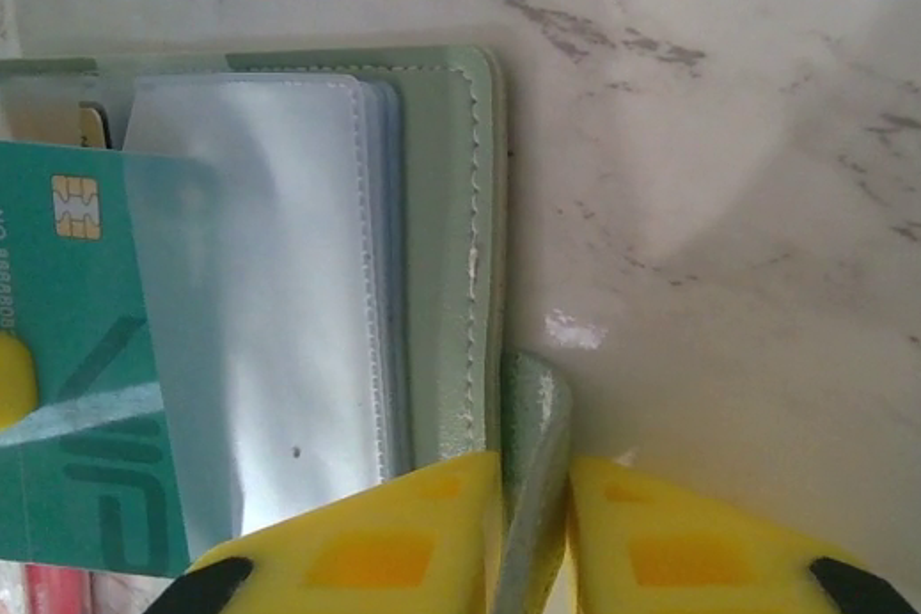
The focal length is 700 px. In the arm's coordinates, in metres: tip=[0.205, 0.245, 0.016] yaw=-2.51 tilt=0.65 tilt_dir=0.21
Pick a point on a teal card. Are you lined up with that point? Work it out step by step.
Teal card: at (73, 488)
Going straight down, the gripper lands at: (539, 484)
Offset right in the picture ≈ -0.096 m
Offset up in the picture ≈ -0.024 m
Picture right, in the arm's axes = (cos(yaw), sin(yaw)) = (cos(-2.51), sin(-2.51)) = (-0.807, -0.590)
Picture up, in the arm's axes = (-sin(yaw), cos(yaw)) = (0.590, -0.807)
Move = offset right × picture right + offset up × picture up = -0.096 × (-0.807, -0.590) + (-0.024) × (0.590, -0.807) = (0.063, 0.076) m
New position = tip + move = (0.205, 0.245) + (0.063, 0.076) = (0.268, 0.321) m
Distance to move = √(0.063² + 0.076²) = 0.099 m
Lined up (within 0.02 m)? 0.099 ≥ 0.02, so no
